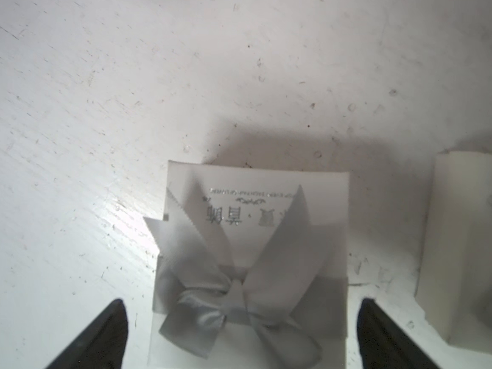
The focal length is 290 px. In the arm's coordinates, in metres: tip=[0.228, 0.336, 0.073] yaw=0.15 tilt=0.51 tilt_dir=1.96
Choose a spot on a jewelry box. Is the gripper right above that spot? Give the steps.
Jewelry box: pixel (255, 208)
Where the gripper would land: (246, 303)
Gap right in the picture ≈ 0.003 m
Gap up in the picture ≈ 0.031 m
Picture right, in the arm's axes = (cos(yaw), sin(yaw)) = (cos(0.15), sin(0.15)) = (0.989, 0.149)
Picture up, in the arm's axes = (-sin(yaw), cos(yaw)) = (-0.149, 0.989)
Move = gap right × picture right + gap up × picture up = 0.003 × (0.989, 0.149) + 0.031 × (-0.149, 0.989) = (-0.002, 0.031) m
New position = tip + move = (0.228, 0.336) + (-0.002, 0.031) = (0.226, 0.367) m
Length of the move = √((-0.002)² + 0.031²) = 0.031 m
Lined up (within 0.02 m)? 0.031 ≥ 0.02, so no
